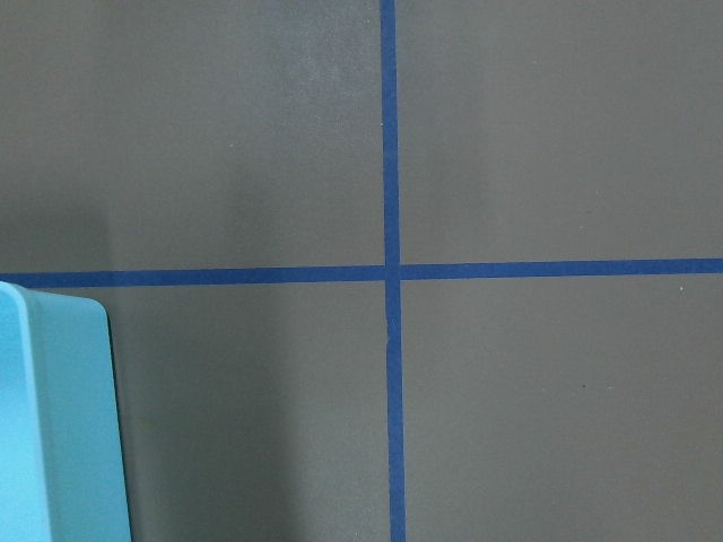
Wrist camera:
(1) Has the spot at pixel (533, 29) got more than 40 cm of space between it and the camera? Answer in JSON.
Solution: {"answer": false}
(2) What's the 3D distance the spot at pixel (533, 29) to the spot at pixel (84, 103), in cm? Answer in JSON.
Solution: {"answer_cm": 29.7}
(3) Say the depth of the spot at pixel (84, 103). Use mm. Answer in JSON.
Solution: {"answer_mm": 336}
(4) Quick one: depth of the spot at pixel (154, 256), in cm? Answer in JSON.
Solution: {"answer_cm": 33.7}
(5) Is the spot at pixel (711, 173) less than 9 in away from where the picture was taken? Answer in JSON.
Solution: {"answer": false}
